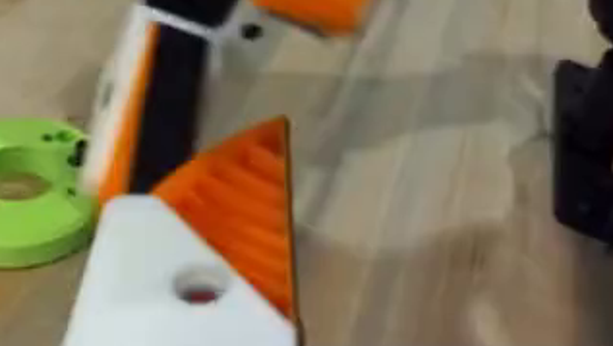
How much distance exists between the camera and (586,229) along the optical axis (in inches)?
16.98

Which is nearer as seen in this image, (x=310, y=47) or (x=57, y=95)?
(x=57, y=95)

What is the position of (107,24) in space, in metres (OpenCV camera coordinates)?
(-0.139, -0.104, 0.481)

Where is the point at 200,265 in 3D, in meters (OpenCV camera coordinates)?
(-0.017, 0.015, 0.115)

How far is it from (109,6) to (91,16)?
0.060 feet

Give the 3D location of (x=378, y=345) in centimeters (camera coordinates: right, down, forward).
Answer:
(3.3, 8.0, 33.9)

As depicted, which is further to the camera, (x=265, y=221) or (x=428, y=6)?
(x=428, y=6)

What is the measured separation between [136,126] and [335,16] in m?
0.09

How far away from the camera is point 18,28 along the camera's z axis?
1.488ft

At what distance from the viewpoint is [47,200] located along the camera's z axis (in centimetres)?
32.9

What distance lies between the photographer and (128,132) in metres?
0.20

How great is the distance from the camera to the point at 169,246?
119 millimetres

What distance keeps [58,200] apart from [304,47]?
0.797ft

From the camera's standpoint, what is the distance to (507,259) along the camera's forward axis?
403mm

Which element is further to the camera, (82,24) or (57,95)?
(82,24)

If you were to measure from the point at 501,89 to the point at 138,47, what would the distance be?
384 millimetres

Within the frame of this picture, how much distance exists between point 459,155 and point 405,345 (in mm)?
162

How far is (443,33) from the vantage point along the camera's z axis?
58.3 cm

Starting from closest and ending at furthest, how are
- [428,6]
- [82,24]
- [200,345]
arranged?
[200,345] → [82,24] → [428,6]

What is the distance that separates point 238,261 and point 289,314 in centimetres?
1.6

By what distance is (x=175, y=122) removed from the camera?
0.666 feet

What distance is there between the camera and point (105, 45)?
0.46m

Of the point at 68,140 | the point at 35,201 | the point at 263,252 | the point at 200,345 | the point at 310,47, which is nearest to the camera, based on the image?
the point at 200,345
